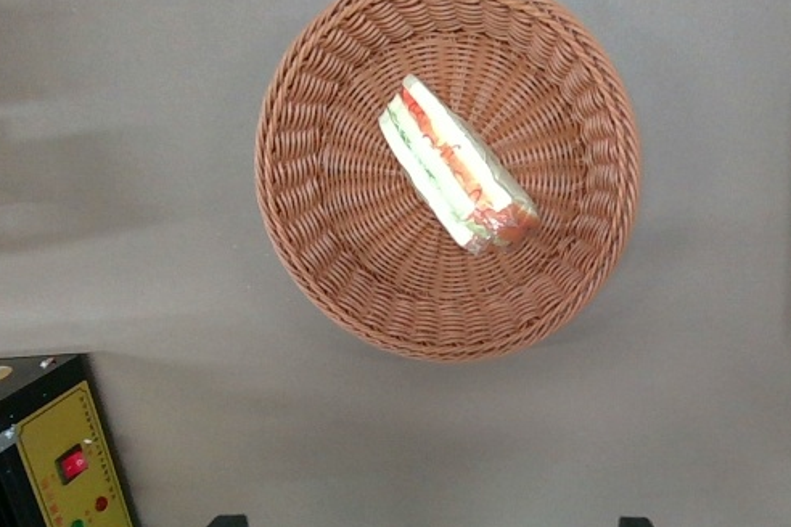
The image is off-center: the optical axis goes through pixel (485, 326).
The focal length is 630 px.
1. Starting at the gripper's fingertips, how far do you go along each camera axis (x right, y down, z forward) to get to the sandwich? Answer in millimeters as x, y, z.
(-6, -155, 256)
